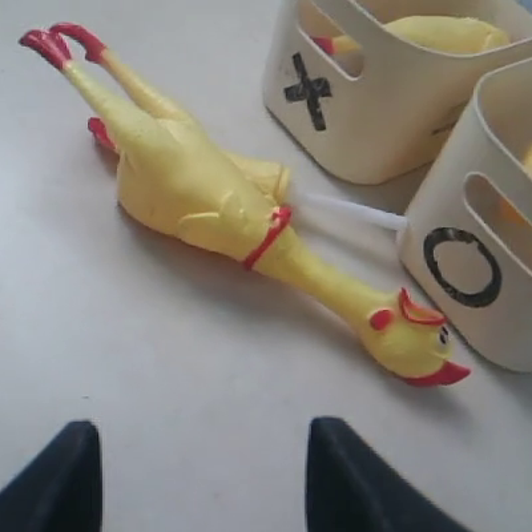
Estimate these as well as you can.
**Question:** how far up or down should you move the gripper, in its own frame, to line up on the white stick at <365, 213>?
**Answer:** Down: 48 mm

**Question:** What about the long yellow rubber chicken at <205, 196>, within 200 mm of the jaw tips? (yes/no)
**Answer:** No

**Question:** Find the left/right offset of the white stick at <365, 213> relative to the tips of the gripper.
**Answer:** Right: 128 mm

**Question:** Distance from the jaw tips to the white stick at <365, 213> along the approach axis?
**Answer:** 391 mm

